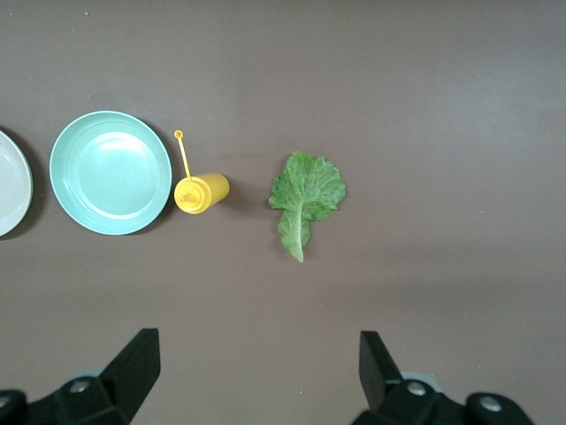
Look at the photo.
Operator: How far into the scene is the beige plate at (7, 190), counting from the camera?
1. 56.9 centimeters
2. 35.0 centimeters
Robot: 1.
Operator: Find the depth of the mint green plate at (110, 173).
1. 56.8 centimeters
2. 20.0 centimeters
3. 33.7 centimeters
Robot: 1.
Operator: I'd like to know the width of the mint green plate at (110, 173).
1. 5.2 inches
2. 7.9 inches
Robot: 2.
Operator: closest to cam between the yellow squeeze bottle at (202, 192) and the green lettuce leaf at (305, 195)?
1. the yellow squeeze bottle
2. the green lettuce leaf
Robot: 1.
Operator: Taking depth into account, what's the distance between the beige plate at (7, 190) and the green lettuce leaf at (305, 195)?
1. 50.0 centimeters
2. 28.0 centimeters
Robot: 1.
